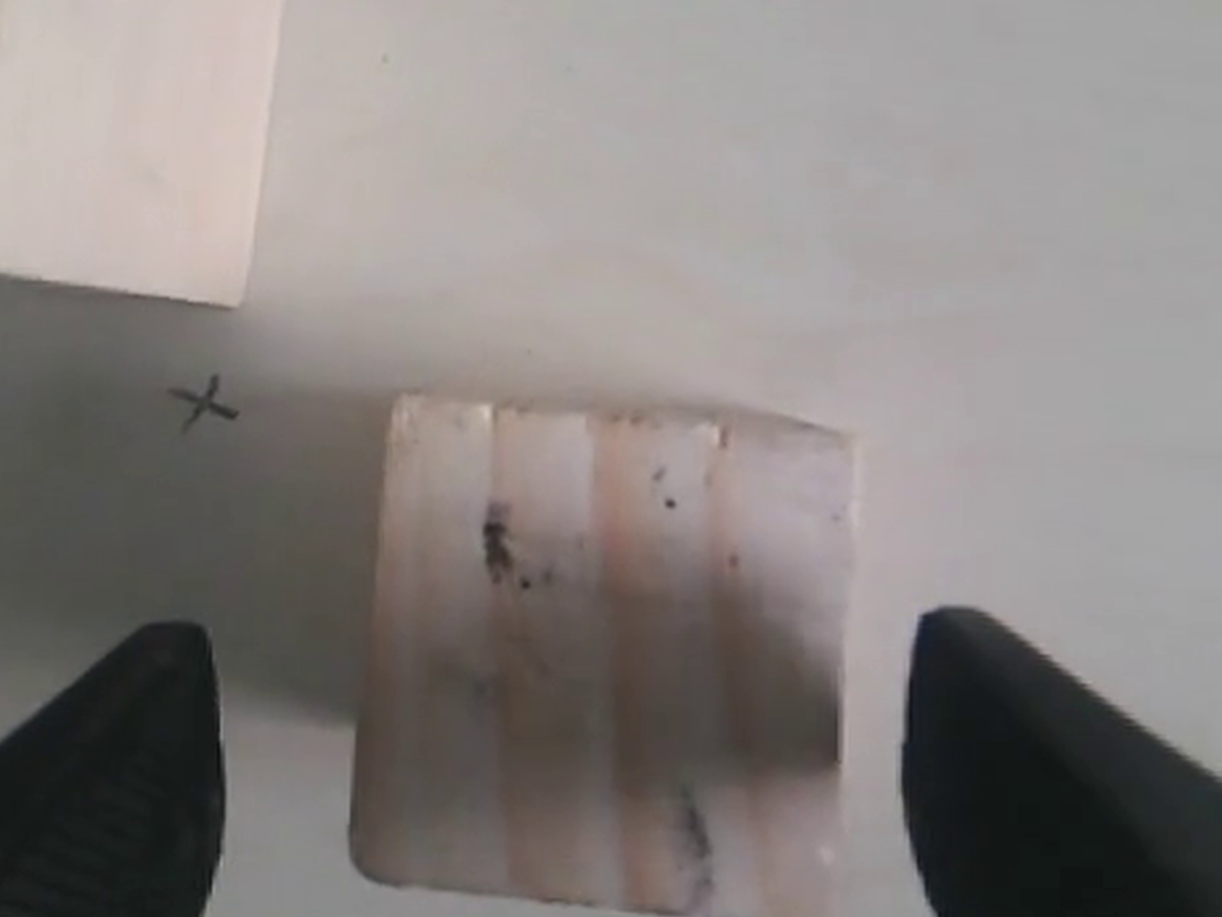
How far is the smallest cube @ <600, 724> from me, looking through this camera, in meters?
0.133 meters
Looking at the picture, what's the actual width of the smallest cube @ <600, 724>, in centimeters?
4.8 centimeters
